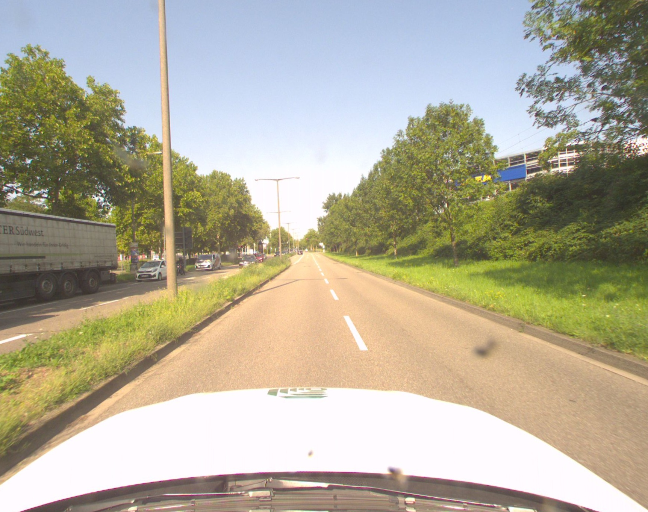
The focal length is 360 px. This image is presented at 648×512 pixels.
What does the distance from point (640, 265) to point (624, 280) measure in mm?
3429

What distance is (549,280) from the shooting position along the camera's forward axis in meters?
11.6

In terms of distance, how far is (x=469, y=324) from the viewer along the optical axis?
7.65 meters

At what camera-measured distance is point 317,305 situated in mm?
10371

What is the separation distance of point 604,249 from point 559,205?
7487mm

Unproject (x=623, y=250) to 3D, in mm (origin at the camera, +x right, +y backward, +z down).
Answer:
(10299, -13701, -198)

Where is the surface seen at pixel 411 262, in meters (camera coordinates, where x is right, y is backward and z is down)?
(6.55, -28.71, 0.49)

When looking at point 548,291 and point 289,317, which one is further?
point 548,291

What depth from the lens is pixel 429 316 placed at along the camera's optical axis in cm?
861

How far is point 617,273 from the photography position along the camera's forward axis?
12.1 metres

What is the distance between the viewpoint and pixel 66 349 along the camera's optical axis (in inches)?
183

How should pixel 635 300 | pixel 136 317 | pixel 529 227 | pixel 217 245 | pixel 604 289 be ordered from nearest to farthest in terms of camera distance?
pixel 136 317 → pixel 635 300 → pixel 604 289 → pixel 529 227 → pixel 217 245

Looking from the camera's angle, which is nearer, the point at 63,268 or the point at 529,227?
the point at 63,268

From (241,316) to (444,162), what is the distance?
1383cm

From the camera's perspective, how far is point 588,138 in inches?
319

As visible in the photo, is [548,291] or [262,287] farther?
[262,287]

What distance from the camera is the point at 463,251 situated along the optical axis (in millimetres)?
26271

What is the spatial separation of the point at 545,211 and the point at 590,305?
15.6 m

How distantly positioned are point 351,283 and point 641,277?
10.3 metres

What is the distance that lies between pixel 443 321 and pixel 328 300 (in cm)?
432

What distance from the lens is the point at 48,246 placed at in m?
13.8

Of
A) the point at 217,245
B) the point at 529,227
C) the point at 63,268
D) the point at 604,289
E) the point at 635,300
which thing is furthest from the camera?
the point at 217,245

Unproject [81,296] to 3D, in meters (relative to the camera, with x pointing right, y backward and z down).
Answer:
(-11.35, -16.04, 1.88)
